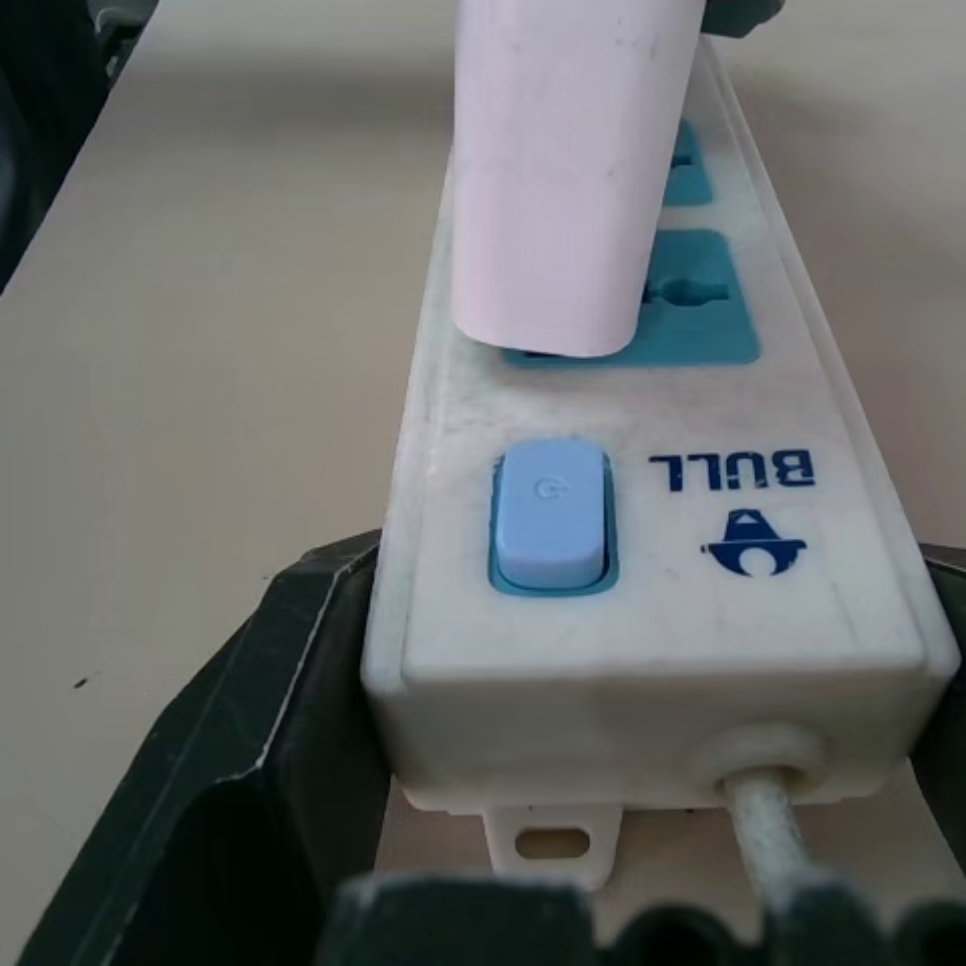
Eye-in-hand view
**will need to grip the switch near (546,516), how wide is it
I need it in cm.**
Around 1.1cm across.

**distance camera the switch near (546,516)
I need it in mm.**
It's about 76mm away.

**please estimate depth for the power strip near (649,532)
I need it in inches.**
The depth is 3.1in.

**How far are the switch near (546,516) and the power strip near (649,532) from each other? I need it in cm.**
~1.1cm

